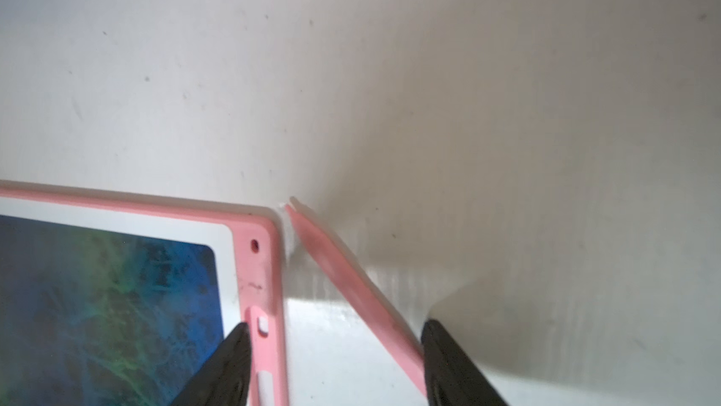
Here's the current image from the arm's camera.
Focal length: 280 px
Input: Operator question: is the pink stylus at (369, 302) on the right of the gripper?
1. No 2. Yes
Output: 2
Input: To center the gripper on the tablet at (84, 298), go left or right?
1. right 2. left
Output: 2
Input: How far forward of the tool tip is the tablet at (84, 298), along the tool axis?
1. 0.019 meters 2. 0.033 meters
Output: 2
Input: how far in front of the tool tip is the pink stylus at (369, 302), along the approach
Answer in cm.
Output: 0.7 centimeters
